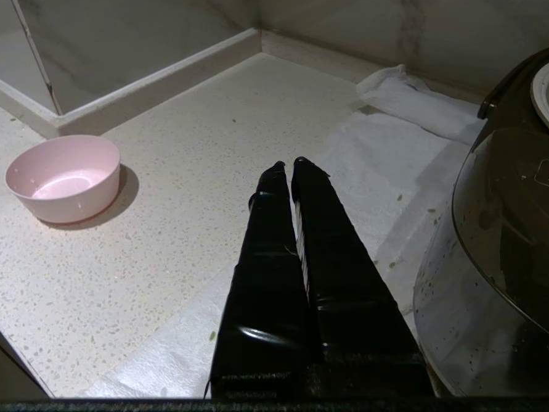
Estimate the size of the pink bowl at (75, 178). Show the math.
Physical size ≈ 11.8 cm
Edges: (7, 186), (118, 173)
Apparent size = √((118 - 7)² + (186 - 173)²) = 112 px
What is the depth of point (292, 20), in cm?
71.0
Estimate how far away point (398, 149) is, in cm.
51.2
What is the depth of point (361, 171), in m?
0.49
